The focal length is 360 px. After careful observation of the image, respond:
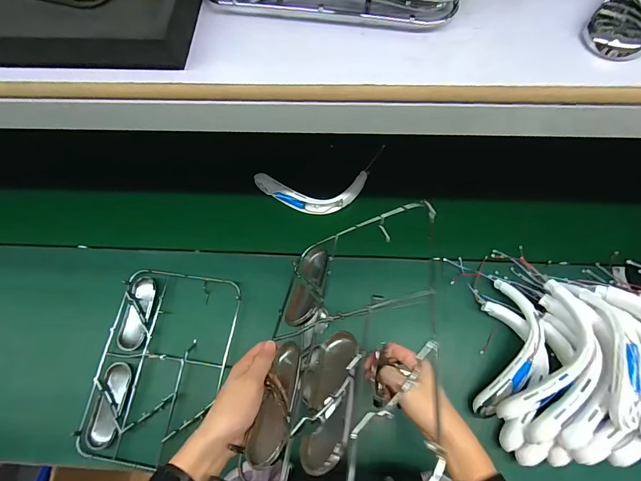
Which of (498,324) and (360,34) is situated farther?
(498,324)

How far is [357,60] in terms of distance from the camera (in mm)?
309

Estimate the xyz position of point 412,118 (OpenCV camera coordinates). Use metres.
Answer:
(0.204, -0.270, 0.787)

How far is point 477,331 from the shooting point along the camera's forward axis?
2.157 feet

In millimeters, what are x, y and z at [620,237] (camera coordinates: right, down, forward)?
(593, -6, 703)

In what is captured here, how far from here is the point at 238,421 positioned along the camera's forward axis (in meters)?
0.38

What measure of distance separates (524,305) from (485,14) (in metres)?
0.49

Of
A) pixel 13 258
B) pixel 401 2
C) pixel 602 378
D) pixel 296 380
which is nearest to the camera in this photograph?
pixel 401 2

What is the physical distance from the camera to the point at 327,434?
0.34 metres

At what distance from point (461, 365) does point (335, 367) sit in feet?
1.19

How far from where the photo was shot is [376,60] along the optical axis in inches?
12.09

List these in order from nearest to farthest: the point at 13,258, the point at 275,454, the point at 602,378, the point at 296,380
the point at 275,454 < the point at 296,380 < the point at 602,378 < the point at 13,258

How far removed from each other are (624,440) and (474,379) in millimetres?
209

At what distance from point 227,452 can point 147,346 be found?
0.35 metres

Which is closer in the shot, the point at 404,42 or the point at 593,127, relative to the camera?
the point at 404,42

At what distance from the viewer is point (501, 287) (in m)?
0.66

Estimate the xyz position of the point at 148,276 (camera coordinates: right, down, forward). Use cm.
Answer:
(-34.0, 7.1, 70.2)

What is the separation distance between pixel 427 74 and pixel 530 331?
1.628 feet

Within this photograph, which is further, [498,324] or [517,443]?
[498,324]

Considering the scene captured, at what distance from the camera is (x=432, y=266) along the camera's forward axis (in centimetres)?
71.3

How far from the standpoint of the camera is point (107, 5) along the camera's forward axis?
12.61 inches

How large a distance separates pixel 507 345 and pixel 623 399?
0.554ft

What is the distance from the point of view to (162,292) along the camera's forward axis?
0.69 metres
